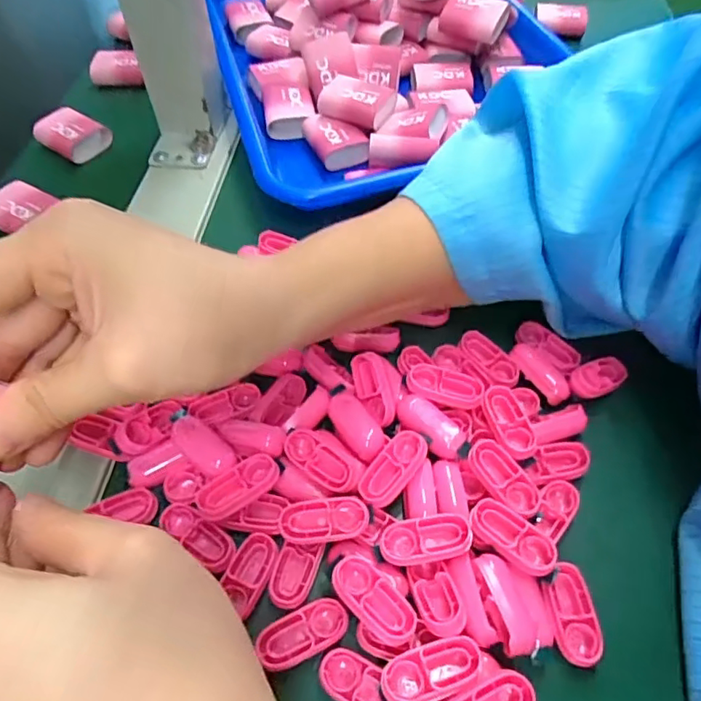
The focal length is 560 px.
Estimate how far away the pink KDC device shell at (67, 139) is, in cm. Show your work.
Edges: (42, 117), (103, 152)
Real size ≈ 4.9 cm
Size in pixels = √((103 - 42)² + (152 - 117)²) = 70 px
Depth = focal length · real size / size in pixels = 560 · 4.9 / 70 = 39.2 cm
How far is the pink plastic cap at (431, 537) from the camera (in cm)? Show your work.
Edges: (379, 548), (472, 532)
Real size ≈ 3.6 cm
Size in pixels = √((472 - 379)² + (548 - 532)²) = 94 px
Depth = focal length · real size / size in pixels = 560 · 3.6 / 94 = 21.4 cm
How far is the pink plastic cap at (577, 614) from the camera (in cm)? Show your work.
Edges: (558, 562), (588, 669)
Real size ≈ 4.1 cm
Size in pixels = √((588 - 558)² + (669 - 562)²) = 111 px
Depth = focal length · real size / size in pixels = 560 · 4.1 / 111 = 20.7 cm
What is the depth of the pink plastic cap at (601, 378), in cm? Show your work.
Edges: (569, 388), (626, 368)
Real size ≈ 2.8 cm
Size in pixels = √((626 - 569)² + (388 - 368)²) = 60 px
Depth = focal length · real size / size in pixels = 560 · 2.8 / 60 = 26.1 cm
